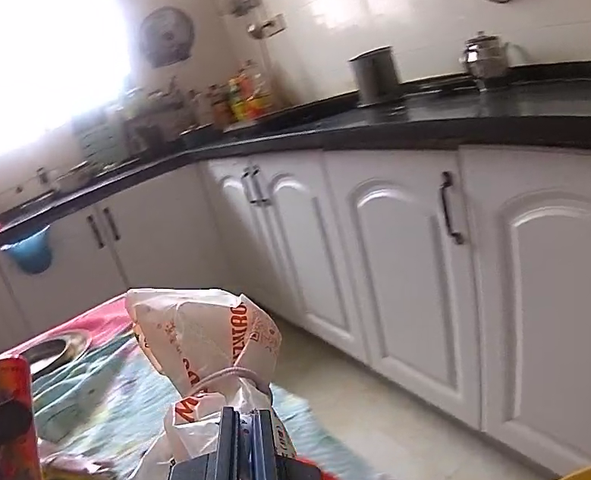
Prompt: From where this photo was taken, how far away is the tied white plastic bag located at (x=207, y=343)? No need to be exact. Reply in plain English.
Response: The estimated depth of the tied white plastic bag located at (x=207, y=343) from the camera is 19cm.

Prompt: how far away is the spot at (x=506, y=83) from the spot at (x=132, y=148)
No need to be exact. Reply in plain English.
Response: Taking depth into account, the spot at (x=132, y=148) and the spot at (x=506, y=83) are 166cm apart.

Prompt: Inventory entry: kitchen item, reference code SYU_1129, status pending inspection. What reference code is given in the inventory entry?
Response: The reference code is SYU_1129.

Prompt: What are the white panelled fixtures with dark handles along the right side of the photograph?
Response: They are kitchen cabinets.

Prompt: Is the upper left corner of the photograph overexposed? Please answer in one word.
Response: Yes

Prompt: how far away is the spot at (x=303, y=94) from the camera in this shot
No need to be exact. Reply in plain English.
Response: Measured from the camera, the spot at (x=303, y=94) is 198cm away.

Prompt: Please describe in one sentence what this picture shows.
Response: The picture shows a kitchen with white cupboards and a dark worktop, with a tied white bag bearing red print in the foreground near a dark gripper.

